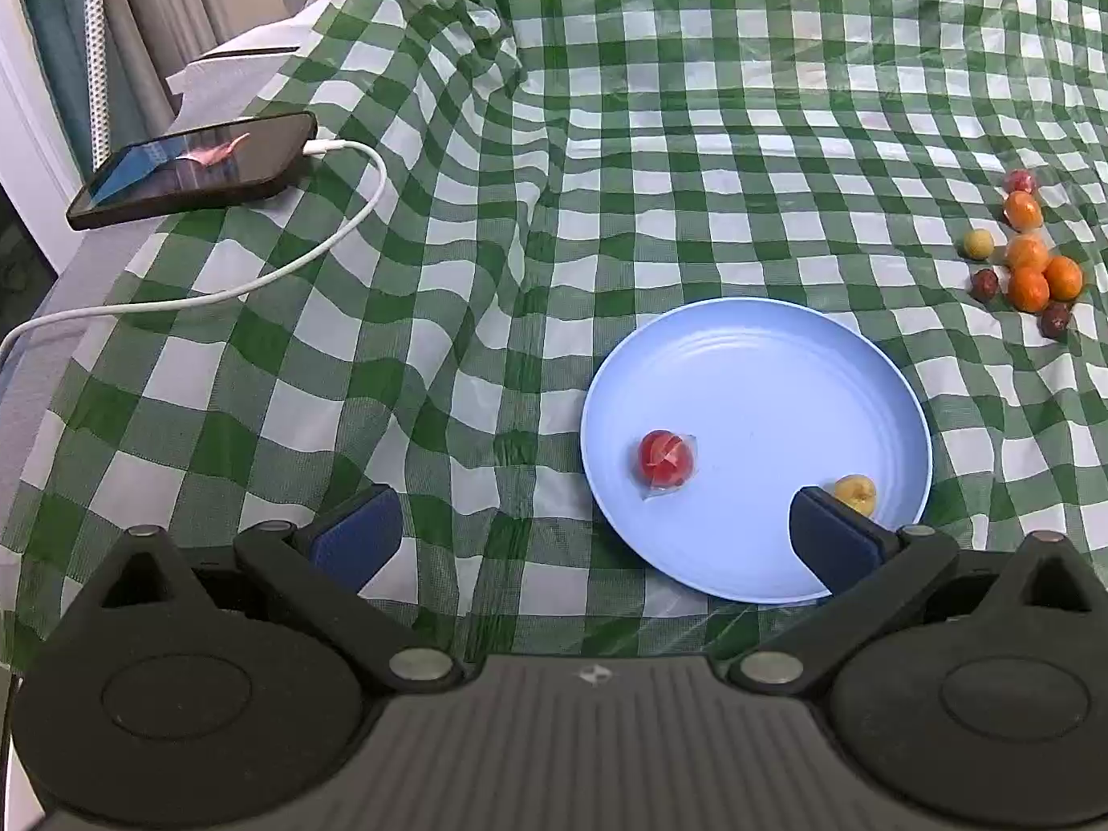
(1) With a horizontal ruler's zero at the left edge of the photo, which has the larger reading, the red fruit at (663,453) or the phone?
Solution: the red fruit
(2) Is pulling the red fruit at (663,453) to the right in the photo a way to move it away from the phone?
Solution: yes
